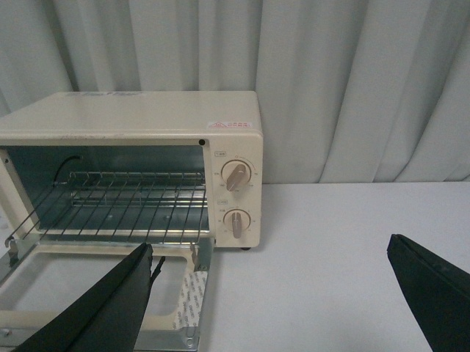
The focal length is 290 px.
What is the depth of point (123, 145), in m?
0.344
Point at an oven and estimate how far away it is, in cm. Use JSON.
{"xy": [108, 172], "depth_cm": 54.5}
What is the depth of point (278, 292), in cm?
39.5
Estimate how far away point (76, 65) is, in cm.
51.3
